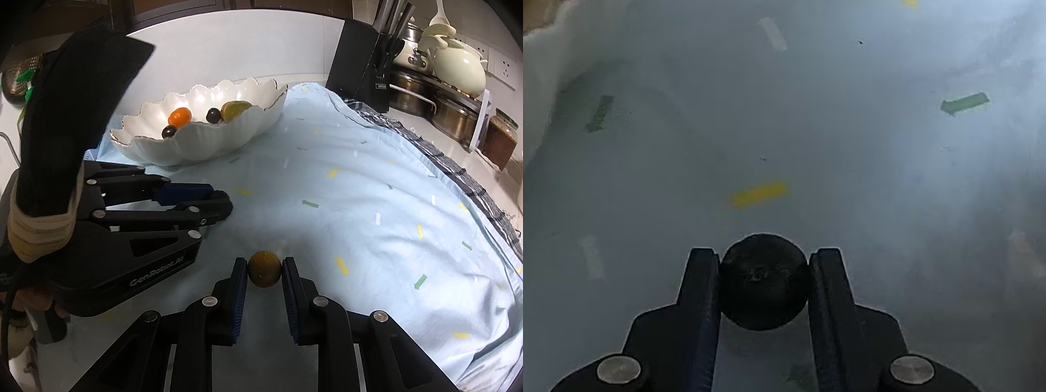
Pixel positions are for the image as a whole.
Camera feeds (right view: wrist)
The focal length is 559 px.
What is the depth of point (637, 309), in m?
0.14
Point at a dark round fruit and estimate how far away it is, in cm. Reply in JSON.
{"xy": [764, 294], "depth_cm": 11.5}
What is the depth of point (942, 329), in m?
0.12
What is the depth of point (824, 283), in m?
0.11
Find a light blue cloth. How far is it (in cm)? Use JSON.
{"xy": [951, 14], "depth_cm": 19.0}
